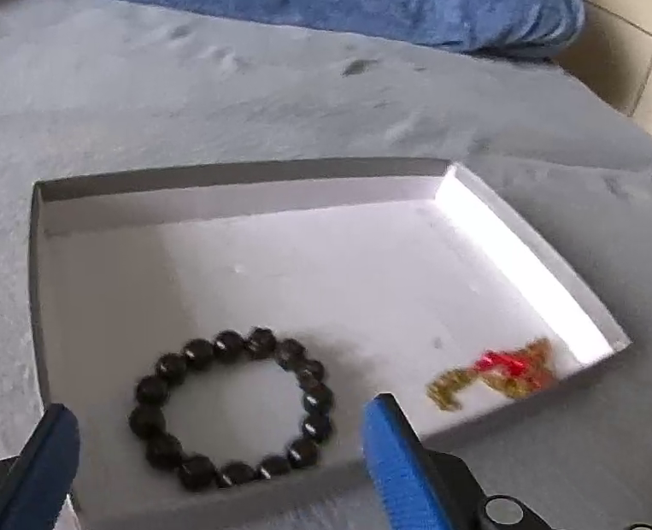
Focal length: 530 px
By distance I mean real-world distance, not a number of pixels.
distance from point (508, 346) to point (120, 62)?
Answer: 46.2 cm
At what distance from the camera does point (578, 413) appear?
Answer: 26.6 cm
How far does point (644, 47) lie from the point of view of this shot?
Answer: 133.4 cm
Of point (120, 62) and point (93, 457), which is a longer way from the camera?
Answer: Point (120, 62)
When you look at this picture and think about how far things are from the camera, which would you say is nearer, point (508, 346) or point (302, 115)?
Answer: Point (508, 346)
For this image, determine the depth of point (205, 151).
Answer: 38.8 cm
